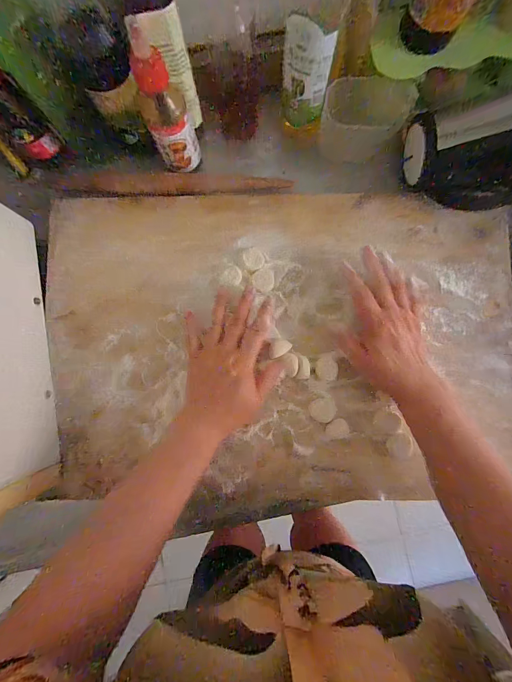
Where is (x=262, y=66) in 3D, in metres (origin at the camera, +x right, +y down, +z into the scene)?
(0.008, -0.339, 0.366)

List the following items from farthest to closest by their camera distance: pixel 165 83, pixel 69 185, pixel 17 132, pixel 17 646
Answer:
pixel 69 185
pixel 17 132
pixel 165 83
pixel 17 646

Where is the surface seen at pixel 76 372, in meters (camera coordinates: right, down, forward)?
(-0.227, 0.040, 0.375)

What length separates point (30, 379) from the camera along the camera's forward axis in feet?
1.14

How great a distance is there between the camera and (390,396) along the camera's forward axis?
0.36 meters

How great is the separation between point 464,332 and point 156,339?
39.1 cm

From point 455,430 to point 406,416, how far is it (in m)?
0.05

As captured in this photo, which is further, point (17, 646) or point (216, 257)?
point (216, 257)

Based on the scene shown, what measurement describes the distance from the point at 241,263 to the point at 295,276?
7.2 cm

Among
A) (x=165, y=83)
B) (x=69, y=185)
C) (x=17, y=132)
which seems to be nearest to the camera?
(x=165, y=83)

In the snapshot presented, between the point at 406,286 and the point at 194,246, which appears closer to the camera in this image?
the point at 406,286

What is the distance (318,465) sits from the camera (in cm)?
36.7

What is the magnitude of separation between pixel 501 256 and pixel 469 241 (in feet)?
0.15

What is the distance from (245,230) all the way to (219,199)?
0.186 feet

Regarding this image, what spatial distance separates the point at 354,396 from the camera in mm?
371

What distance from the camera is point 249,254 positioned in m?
0.38

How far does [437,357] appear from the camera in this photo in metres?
0.37

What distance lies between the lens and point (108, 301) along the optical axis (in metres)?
0.39

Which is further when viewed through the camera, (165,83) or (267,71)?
(267,71)

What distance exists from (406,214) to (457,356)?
19.3 cm

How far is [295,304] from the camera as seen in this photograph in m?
0.38

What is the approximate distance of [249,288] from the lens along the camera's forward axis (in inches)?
14.07

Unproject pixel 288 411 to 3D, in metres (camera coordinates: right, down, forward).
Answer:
(0.041, 0.089, 0.371)
